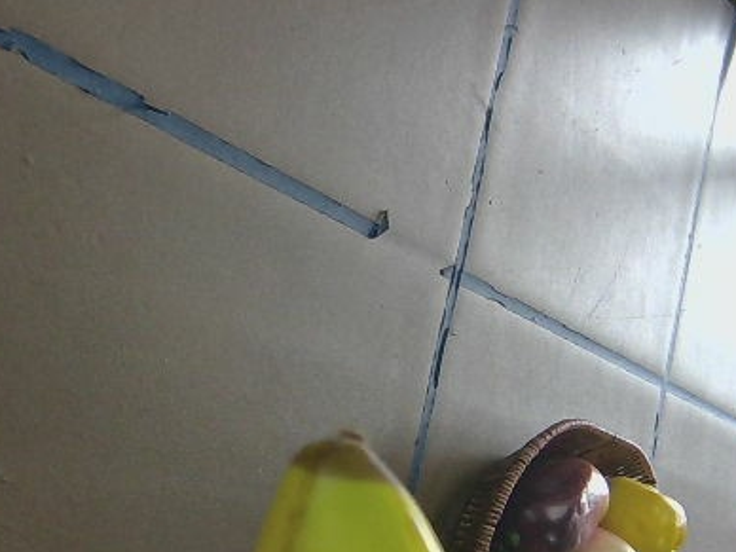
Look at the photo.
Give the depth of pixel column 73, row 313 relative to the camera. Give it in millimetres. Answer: 355
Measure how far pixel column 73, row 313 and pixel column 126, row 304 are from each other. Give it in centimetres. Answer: 2.7
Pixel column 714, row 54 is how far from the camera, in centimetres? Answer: 93.7
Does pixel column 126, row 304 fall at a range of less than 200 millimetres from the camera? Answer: Nope
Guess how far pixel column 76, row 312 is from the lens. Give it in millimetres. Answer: 357
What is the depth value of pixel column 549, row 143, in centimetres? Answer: 67.2
